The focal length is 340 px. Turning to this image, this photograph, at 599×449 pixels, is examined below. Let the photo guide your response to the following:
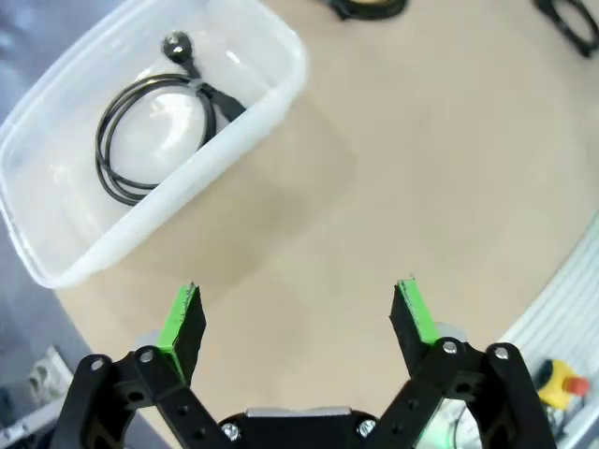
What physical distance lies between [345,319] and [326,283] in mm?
46

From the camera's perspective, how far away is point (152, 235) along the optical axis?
371 millimetres

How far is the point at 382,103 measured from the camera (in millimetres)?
383

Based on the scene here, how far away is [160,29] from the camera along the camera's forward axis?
0.331 meters

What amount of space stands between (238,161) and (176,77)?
127 mm

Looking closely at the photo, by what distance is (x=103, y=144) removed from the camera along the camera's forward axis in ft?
1.182

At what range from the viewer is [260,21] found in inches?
10.97

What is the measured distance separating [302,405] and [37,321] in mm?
1531

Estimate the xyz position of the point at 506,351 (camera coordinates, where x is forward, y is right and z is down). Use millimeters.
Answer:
(91, 67, 39)

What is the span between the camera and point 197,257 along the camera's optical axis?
37.0 centimetres

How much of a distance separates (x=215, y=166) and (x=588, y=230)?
0.712 meters

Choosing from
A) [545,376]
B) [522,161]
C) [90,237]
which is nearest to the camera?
[90,237]

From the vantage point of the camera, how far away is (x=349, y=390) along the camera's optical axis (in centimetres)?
36.0

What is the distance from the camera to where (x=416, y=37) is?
0.390m

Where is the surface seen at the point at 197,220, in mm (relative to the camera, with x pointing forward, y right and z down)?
(373, -116, -11)

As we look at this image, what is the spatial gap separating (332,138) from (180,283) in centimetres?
24.1

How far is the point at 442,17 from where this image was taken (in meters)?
0.393

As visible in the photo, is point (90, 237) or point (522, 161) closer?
point (90, 237)

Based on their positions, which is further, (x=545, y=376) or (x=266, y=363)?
(x=545, y=376)

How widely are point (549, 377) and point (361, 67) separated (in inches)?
24.37

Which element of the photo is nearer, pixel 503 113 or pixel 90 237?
pixel 90 237

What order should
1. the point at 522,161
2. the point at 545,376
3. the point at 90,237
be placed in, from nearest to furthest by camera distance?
the point at 90,237 → the point at 522,161 → the point at 545,376

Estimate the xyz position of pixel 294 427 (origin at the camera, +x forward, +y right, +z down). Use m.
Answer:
(0.074, -0.001, 0.049)
